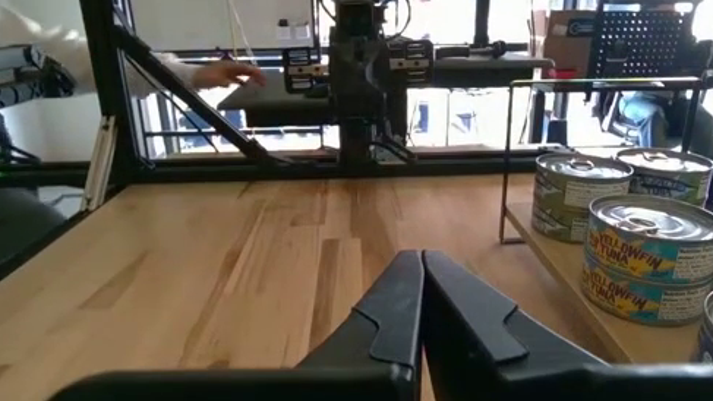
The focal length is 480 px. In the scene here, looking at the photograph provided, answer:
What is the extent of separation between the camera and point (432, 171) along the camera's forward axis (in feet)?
2.510

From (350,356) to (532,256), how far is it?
48.2 centimetres

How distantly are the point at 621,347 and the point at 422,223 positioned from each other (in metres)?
0.315

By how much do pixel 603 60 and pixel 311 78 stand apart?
2047 millimetres

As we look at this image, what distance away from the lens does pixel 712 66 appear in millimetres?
2234

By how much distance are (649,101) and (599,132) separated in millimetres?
363

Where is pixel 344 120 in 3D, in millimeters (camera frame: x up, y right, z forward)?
(125, -17, 742)

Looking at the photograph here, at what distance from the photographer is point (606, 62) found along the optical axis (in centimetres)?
215.9

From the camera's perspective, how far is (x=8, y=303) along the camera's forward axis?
0.449 metres

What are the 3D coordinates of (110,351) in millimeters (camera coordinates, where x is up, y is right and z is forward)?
(-117, -190, 380)

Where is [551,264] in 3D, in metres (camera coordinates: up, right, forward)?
(-0.055, 0.168, 0.401)

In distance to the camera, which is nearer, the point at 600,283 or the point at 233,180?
the point at 600,283

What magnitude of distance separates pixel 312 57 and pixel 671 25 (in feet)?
7.400

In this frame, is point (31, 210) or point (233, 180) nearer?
point (31, 210)

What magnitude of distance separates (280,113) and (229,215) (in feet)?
1.669

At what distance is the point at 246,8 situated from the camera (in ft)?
10.949

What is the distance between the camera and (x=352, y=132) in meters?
0.749

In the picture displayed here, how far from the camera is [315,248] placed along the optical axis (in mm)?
540

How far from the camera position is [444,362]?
0.273 feet

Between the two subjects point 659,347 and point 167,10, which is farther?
point 167,10

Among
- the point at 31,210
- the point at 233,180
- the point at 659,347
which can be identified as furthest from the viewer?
the point at 233,180

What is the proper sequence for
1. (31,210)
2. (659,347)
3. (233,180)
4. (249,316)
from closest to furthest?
(659,347), (249,316), (31,210), (233,180)

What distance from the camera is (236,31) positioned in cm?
337.9
